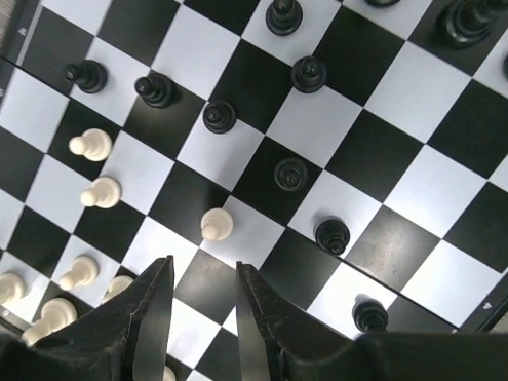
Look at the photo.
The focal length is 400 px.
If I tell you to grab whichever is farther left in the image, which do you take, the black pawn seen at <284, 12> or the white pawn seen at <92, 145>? the white pawn
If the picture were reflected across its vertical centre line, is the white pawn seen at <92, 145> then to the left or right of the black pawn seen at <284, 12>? right
